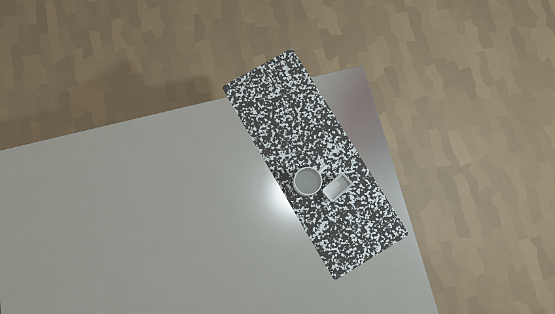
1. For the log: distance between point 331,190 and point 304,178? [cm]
8.6
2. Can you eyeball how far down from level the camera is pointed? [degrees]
81
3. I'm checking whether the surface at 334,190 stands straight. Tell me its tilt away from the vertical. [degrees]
90
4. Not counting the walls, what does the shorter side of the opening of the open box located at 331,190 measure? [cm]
3.4
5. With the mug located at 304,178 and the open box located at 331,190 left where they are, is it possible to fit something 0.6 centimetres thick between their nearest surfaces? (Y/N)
Y
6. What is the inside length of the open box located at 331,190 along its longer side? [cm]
7.0
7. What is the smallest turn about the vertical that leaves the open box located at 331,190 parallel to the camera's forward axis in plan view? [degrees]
50
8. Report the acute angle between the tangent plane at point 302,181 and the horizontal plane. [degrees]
0
